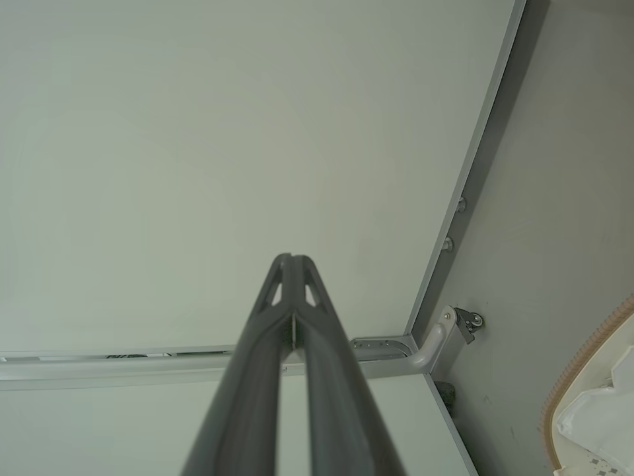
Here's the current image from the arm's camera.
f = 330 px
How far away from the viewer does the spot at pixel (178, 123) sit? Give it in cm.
Around 52.3 cm.
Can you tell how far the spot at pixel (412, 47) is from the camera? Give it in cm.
Its depth is about 53.1 cm.
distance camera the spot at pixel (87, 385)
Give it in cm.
Around 66.9 cm.
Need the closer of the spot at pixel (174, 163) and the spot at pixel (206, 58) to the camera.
It's the spot at pixel (206, 58).
